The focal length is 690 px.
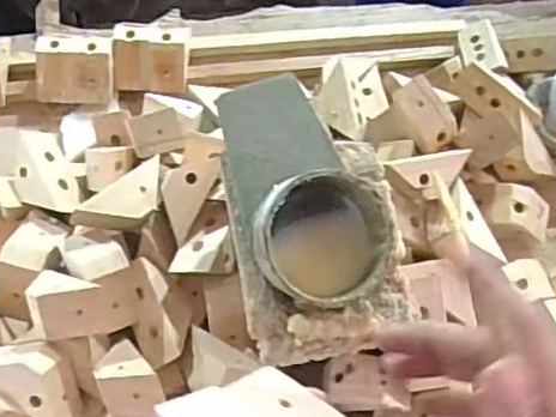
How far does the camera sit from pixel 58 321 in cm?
50.2

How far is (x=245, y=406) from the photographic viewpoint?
11.26 inches

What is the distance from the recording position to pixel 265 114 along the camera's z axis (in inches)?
18.64

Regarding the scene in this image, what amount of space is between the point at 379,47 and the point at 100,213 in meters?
0.390

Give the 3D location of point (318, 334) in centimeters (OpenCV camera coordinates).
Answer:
(2.6, 8.3, 45.7)

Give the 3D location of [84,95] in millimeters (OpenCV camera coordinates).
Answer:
(-194, -113, 696)

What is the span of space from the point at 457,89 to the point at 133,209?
34.8 centimetres

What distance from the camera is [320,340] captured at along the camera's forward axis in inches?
18.42

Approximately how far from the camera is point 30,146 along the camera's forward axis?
0.603 meters

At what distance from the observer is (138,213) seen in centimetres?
55.1

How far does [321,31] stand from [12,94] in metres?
0.341

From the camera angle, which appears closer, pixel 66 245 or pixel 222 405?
pixel 222 405

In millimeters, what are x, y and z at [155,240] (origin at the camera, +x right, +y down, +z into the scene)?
(-100, 26, 564)

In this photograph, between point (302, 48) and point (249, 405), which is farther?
point (302, 48)

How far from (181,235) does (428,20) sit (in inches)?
15.72

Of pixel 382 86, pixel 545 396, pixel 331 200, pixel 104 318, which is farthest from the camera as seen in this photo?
pixel 382 86

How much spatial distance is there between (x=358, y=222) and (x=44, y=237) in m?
0.263

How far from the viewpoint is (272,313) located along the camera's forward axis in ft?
1.502

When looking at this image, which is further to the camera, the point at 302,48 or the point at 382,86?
the point at 302,48

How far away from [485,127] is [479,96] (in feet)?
0.295

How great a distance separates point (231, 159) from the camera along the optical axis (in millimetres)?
465

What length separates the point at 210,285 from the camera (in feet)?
1.820

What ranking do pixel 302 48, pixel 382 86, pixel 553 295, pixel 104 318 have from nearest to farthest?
pixel 104 318 < pixel 553 295 < pixel 382 86 < pixel 302 48
